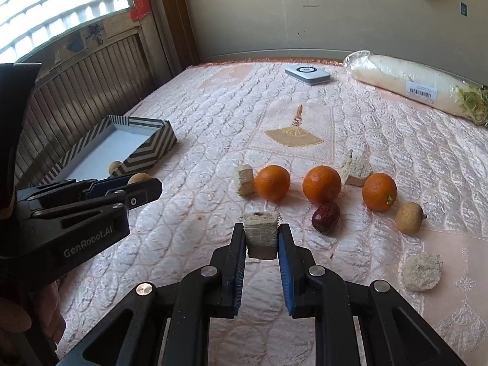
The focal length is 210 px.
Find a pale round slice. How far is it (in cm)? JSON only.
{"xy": [422, 271], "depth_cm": 10.4}
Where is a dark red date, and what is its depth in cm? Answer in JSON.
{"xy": [325, 217], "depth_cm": 15.5}
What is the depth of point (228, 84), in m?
0.419
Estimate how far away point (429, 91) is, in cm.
24.8
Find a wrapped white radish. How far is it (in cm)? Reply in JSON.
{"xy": [414, 84], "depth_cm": 26.1}
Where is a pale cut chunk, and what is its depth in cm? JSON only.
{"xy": [261, 235], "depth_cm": 11.2}
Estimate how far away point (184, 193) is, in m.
0.217
